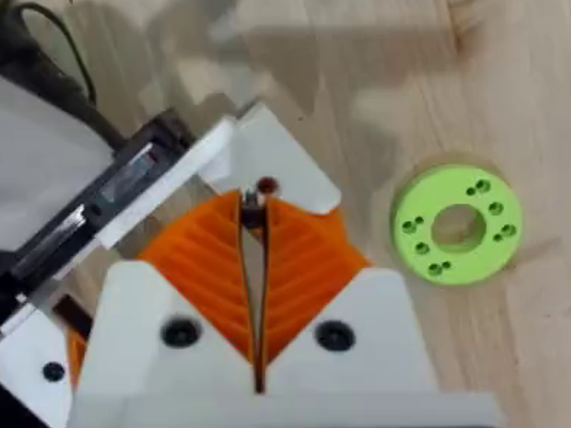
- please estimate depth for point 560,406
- Roughly 456 millimetres.
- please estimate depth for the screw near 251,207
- Roughly 185 millimetres.
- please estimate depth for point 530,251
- Roughly 416 millimetres.
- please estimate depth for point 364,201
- Roughly 404 millimetres.
